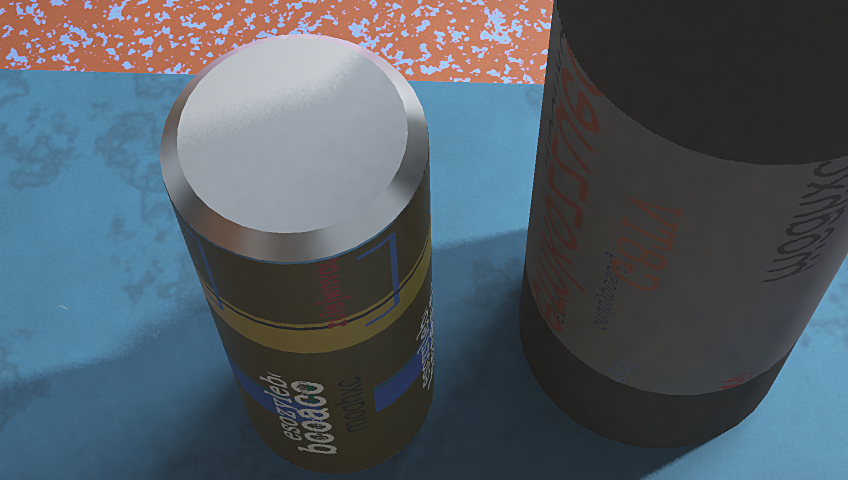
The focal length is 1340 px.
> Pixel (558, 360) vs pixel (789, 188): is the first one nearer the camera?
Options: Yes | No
No
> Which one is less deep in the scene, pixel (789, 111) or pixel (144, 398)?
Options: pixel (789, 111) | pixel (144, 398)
pixel (789, 111)
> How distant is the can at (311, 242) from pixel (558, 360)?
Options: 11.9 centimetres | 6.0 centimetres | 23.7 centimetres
11.9 centimetres
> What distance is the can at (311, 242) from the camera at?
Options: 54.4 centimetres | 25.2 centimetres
25.2 centimetres
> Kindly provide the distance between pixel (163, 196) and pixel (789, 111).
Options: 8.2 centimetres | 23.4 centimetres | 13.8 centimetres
23.4 centimetres
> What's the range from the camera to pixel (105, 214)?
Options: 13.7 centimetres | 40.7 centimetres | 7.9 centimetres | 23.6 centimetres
40.7 centimetres
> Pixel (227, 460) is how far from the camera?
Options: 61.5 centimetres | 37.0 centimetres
37.0 centimetres
